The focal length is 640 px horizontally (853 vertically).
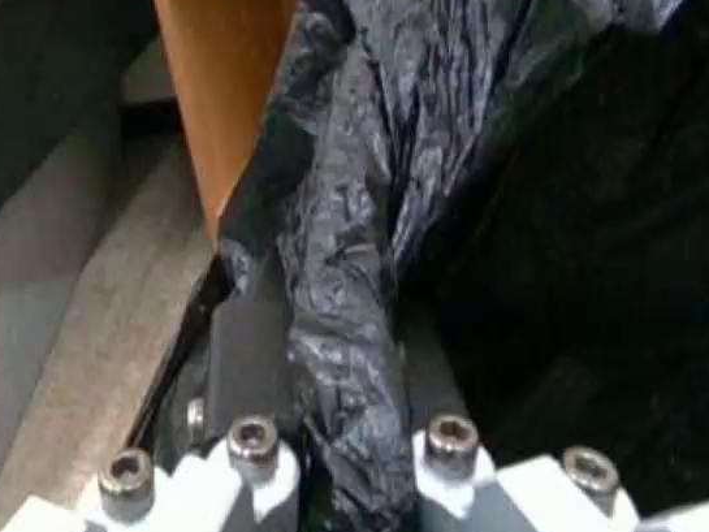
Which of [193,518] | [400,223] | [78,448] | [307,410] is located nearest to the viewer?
[193,518]

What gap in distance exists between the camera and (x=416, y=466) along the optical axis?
96 mm

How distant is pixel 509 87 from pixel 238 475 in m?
0.075

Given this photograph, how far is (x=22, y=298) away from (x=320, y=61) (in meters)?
0.610

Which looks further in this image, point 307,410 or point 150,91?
point 150,91

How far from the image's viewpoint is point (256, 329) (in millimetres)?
114

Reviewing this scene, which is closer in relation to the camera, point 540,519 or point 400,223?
point 540,519

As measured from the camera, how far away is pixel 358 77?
0.396 feet

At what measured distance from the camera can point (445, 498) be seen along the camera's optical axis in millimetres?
92

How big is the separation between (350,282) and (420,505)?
0.029 metres

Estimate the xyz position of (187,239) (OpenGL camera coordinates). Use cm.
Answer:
(-22.4, 2.6, -82.5)

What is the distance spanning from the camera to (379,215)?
0.366ft

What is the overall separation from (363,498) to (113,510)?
3.5 centimetres

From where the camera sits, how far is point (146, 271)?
0.787 m

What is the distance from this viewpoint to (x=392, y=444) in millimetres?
94

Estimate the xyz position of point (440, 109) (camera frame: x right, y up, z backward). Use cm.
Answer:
(1.5, 2.2, -12.1)

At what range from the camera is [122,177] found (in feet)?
3.209

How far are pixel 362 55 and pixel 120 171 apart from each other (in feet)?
3.117

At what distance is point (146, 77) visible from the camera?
1.033m

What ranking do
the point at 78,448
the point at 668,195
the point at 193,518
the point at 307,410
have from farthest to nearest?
1. the point at 78,448
2. the point at 668,195
3. the point at 307,410
4. the point at 193,518

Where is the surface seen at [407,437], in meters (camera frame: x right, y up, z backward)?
(0.007, -0.019, -0.096)

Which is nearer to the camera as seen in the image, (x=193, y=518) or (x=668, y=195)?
(x=193, y=518)

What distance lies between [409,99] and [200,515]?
0.070m
